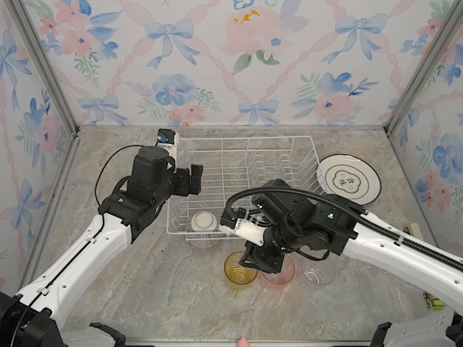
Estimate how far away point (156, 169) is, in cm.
60.8
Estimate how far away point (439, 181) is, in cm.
100.6
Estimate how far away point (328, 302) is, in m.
0.846
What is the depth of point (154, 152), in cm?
62.4
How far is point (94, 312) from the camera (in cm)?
82.9
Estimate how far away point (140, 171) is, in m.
0.599
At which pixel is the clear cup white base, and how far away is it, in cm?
(200, 245), 89.7 cm
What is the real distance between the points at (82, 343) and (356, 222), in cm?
47.8
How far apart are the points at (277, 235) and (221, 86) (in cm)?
66.8
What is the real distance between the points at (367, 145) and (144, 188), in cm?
89.4
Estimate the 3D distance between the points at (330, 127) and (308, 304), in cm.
68.6
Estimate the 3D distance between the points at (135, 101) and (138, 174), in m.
0.638
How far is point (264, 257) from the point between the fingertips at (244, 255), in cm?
10.7
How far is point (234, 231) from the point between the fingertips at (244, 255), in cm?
11.5
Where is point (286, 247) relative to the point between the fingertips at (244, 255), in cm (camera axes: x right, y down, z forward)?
6.2, -4.9, -12.8
